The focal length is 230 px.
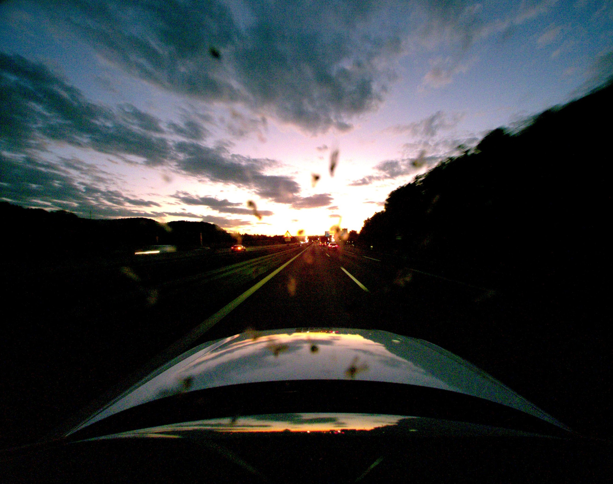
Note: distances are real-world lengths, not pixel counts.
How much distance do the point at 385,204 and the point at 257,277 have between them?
55.3m

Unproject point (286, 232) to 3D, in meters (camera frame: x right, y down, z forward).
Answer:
(-3.24, -1.03, 30.20)

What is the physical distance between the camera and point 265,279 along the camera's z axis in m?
9.47

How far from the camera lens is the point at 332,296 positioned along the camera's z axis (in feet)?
20.8

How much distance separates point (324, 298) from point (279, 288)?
196 cm

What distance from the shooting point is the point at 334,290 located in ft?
23.8

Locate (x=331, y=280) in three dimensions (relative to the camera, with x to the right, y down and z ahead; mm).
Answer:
(808, 1553, 8965)

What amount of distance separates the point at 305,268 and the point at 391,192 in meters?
52.7

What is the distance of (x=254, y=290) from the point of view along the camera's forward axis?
7311mm

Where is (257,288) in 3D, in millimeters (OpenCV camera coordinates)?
(-1786, 1581, 7697)

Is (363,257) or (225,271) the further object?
(363,257)

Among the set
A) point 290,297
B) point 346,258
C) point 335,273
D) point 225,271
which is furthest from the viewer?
point 346,258

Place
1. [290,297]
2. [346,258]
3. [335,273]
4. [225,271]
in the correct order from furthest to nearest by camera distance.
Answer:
1. [346,258]
2. [335,273]
3. [225,271]
4. [290,297]

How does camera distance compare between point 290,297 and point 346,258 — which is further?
point 346,258

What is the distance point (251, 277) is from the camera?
33.0ft

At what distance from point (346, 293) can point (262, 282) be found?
3.66 m

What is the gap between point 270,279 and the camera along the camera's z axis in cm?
952

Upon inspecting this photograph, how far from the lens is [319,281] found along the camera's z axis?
349 inches

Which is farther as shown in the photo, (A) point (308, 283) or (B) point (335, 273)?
(B) point (335, 273)

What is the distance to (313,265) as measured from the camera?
14697 mm

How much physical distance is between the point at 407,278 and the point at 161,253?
110 ft

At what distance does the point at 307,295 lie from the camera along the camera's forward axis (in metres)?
6.52

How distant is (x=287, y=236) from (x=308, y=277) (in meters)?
20.5
